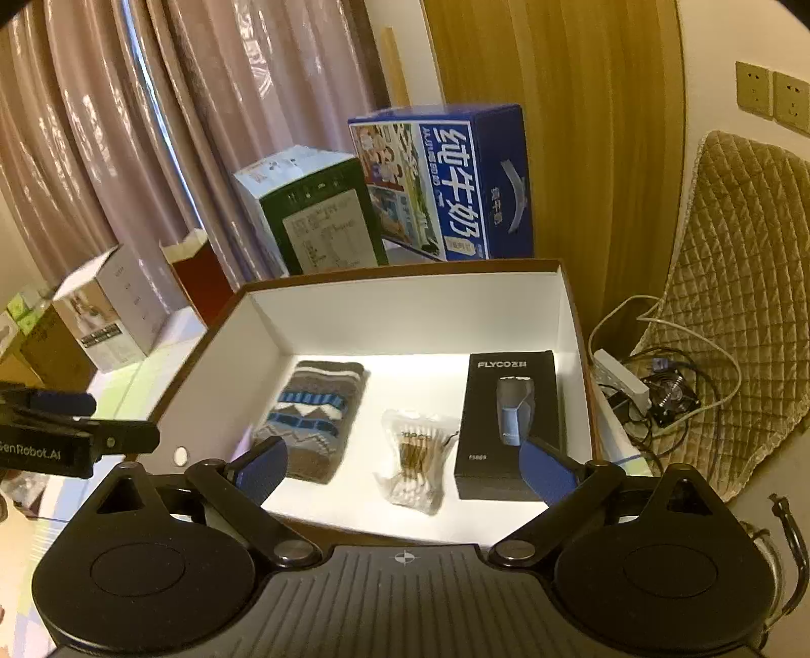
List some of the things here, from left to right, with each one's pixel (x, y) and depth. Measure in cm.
white box: [109, 303], 47.4 cm
green cardboard box: [311, 210], 39.5 cm
gray patterned knit fabric: [313, 414], 35.9 cm
white open box: [415, 329], 39.4 cm
blue milk carton box: [447, 182], 43.4 cm
black shaver box: [511, 399], 29.7 cm
white power strip: [609, 371], 63.3 cm

